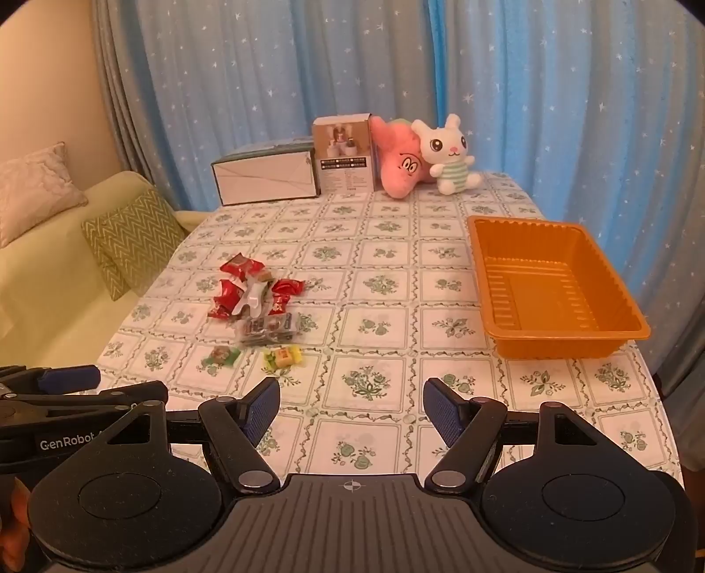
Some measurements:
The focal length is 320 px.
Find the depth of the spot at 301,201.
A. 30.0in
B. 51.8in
A. 30.0in
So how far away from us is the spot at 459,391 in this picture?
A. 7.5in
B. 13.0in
B. 13.0in
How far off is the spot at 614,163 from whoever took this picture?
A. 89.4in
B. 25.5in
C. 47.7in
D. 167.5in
B. 25.5in
